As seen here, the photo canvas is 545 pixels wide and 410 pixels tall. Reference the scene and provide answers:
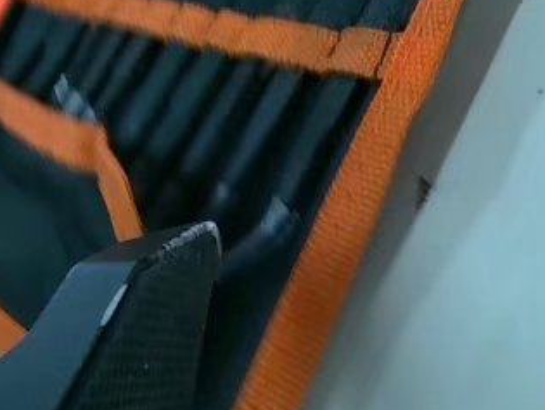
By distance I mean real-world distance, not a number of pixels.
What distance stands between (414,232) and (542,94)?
3.3 centimetres

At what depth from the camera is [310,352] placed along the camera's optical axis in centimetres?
11.2

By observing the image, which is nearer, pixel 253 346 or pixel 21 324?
pixel 253 346

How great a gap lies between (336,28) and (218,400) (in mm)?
71

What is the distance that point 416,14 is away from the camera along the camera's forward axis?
4.59 inches

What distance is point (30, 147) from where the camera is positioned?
0.178 m

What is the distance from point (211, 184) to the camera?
5.48 inches

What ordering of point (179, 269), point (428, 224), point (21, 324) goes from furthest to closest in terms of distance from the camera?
1. point (21, 324)
2. point (428, 224)
3. point (179, 269)

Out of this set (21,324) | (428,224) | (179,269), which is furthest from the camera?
(21,324)

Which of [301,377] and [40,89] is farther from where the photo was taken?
[40,89]

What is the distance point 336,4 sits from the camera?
0.132 meters

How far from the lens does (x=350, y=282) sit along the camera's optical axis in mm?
112

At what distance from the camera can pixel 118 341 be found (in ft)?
0.227

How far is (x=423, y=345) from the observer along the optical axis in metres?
0.109

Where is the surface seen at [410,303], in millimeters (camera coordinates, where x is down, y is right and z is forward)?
(17, 23, 113)

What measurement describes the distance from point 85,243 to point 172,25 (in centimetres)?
5.4

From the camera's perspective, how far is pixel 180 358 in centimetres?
8.8

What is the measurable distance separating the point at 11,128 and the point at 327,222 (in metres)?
0.105

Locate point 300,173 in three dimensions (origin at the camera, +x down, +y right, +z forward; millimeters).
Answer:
(-6, 5, 123)

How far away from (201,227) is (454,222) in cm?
4.3

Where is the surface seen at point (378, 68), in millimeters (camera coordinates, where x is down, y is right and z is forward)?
(-24, 19, 119)

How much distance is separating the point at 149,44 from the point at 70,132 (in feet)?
0.094

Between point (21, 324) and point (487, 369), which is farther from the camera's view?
point (21, 324)
